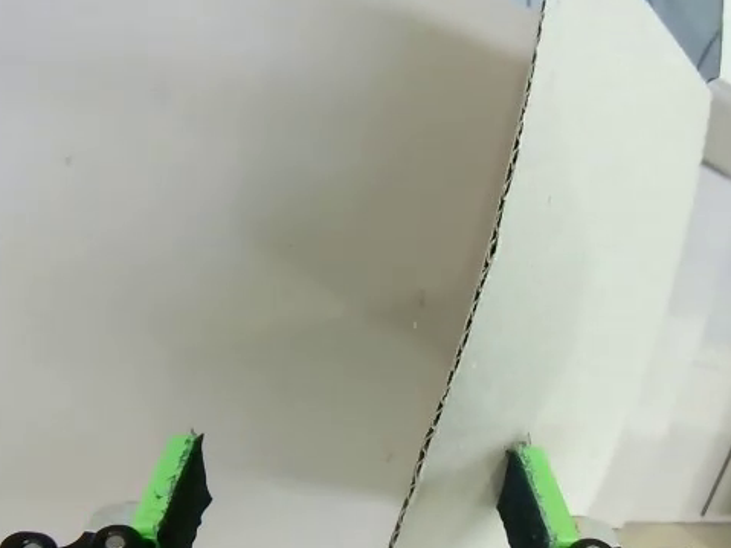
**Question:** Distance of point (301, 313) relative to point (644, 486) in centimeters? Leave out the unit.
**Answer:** 27.0

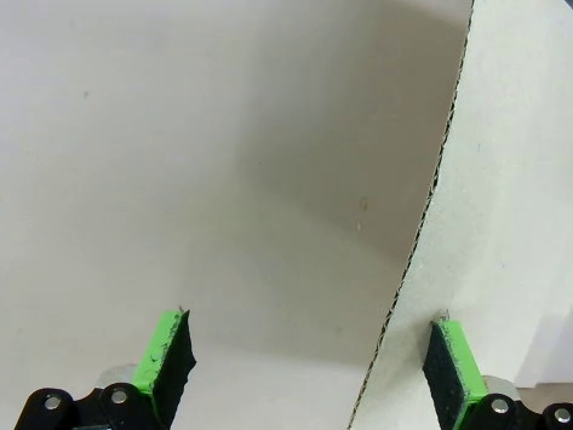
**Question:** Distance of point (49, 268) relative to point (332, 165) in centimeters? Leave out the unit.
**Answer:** 20.6

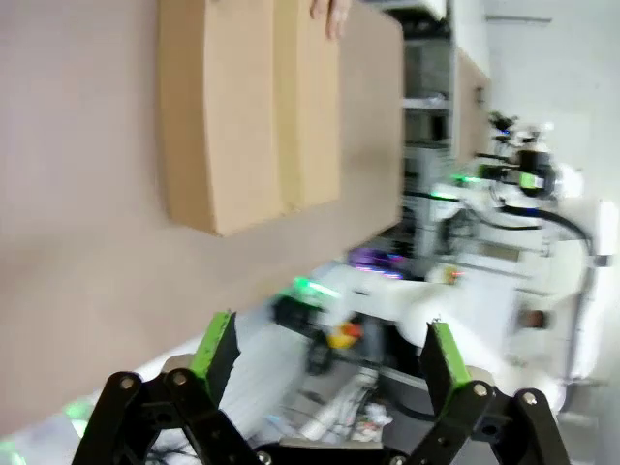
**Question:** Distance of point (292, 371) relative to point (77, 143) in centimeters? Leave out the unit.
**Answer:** 83.2

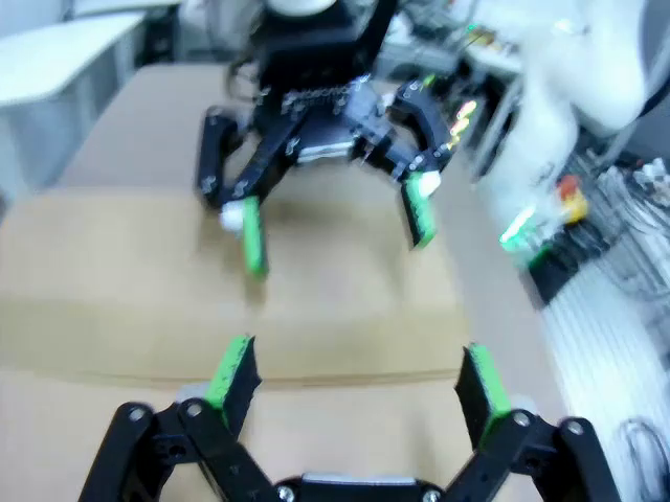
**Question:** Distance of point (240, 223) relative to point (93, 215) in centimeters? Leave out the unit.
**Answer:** 12.5

